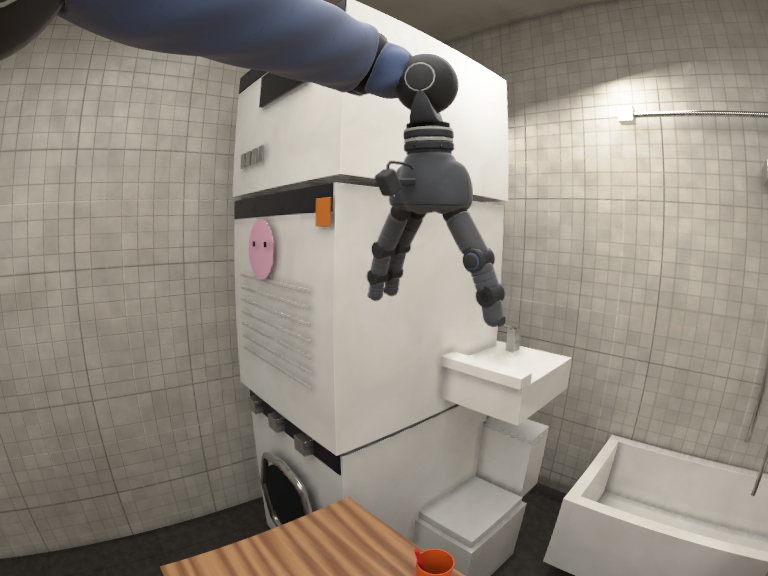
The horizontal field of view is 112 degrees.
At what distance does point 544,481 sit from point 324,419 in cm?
175.0

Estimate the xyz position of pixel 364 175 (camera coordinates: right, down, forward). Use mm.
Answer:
(-55, -315, 1064)

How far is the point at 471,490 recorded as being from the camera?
5.390ft

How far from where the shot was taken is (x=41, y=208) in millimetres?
1173

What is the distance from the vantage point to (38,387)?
3.979 ft

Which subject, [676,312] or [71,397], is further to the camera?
[676,312]

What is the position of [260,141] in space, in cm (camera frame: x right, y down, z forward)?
(-47.1, -55.9, 137.2)

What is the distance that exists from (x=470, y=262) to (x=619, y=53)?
208.9cm

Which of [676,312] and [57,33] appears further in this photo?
[676,312]

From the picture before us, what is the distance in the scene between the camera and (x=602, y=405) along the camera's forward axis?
1.886 meters

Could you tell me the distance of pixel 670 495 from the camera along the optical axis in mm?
1497

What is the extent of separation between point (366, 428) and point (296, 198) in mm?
767

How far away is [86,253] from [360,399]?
4.317ft

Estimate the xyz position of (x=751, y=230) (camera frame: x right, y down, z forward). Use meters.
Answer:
(1.711, -0.268, 1.238)

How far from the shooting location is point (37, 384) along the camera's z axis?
121.0 centimetres

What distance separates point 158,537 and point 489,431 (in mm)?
1833

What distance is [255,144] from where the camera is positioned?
1.407 metres

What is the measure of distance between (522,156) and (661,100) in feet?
2.971

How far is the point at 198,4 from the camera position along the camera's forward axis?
7.33 inches

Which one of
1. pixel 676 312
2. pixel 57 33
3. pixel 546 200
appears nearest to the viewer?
pixel 57 33

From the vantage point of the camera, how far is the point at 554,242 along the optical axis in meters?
2.063

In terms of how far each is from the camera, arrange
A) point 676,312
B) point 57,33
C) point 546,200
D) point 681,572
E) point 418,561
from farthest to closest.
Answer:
point 546,200, point 676,312, point 57,33, point 681,572, point 418,561

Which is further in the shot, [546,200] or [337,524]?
[546,200]
